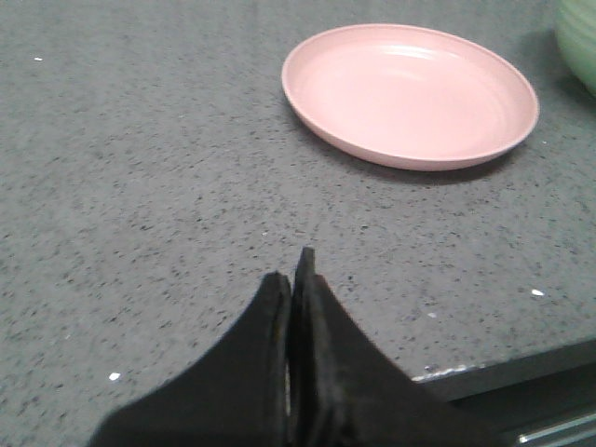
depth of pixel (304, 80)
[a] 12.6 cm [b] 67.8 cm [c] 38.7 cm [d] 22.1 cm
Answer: [c] 38.7 cm
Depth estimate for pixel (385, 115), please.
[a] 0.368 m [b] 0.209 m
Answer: [a] 0.368 m
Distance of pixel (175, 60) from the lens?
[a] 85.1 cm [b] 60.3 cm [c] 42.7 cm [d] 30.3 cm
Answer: [c] 42.7 cm
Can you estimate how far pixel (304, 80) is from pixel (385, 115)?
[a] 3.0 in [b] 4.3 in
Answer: [a] 3.0 in
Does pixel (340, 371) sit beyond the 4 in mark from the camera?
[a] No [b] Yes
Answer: [a] No
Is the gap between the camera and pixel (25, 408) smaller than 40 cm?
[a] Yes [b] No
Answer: [a] Yes
